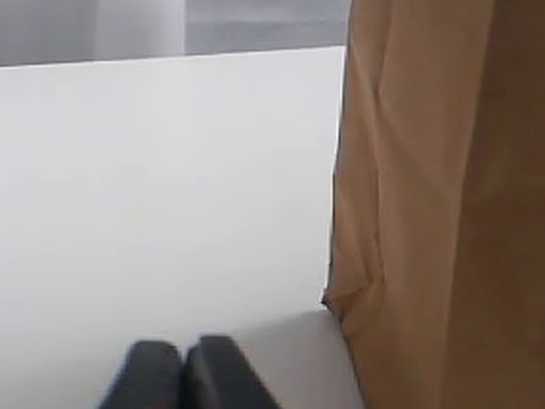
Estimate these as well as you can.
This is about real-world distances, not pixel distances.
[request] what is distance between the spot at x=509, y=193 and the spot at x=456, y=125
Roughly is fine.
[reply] 22 mm
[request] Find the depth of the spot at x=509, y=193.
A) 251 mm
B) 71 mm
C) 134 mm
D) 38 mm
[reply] A
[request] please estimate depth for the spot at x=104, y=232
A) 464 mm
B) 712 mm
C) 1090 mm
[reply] A
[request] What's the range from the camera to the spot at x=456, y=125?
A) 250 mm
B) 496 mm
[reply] A
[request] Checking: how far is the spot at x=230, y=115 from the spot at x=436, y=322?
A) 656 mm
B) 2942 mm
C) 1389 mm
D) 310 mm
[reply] D
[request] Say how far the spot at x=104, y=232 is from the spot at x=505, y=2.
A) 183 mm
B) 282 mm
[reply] B
